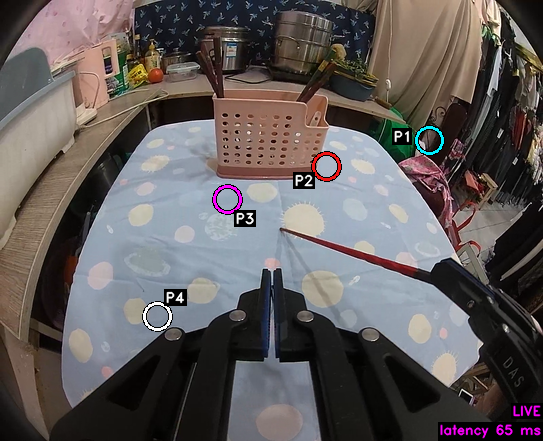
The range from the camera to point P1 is 1111 millimeters.
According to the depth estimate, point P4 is 196 millimeters from the camera.
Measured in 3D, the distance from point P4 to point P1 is 1703 millimeters.
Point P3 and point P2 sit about 221 millimeters from each other.
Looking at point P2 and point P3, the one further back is point P2.
